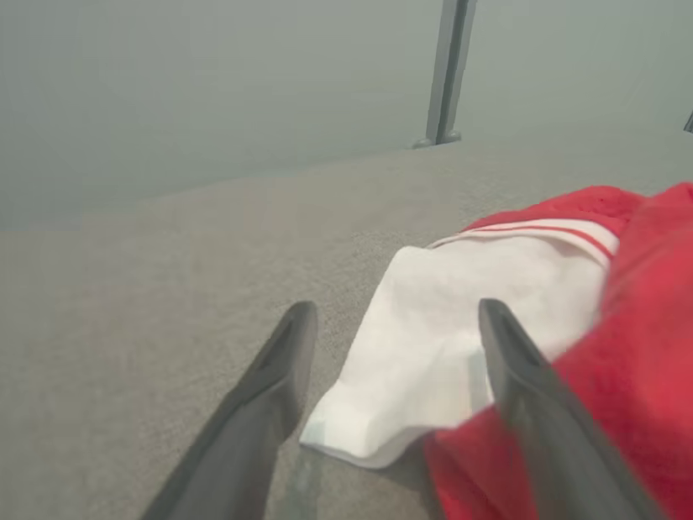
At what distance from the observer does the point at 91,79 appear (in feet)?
1.429

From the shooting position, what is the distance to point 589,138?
17.09 inches

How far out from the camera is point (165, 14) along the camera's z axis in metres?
0.429

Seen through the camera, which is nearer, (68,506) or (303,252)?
(68,506)

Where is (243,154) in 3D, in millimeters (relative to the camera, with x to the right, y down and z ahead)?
(-134, -138, 560)

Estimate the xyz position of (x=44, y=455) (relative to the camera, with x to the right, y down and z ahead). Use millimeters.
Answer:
(-96, 62, 141)

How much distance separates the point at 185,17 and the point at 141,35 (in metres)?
0.047

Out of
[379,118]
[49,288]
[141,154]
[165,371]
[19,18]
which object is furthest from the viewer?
[379,118]

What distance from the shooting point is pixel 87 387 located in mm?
161

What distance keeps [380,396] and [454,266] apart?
56 mm

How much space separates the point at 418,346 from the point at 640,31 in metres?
1.044

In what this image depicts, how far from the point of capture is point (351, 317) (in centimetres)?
18.5

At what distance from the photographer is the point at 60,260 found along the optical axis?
227mm

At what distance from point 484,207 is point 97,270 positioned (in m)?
0.225

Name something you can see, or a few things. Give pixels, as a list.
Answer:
- white sleeve [447,356]

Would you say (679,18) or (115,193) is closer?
(115,193)

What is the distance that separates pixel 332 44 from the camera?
1.732 feet

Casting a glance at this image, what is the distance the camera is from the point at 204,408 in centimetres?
15.3
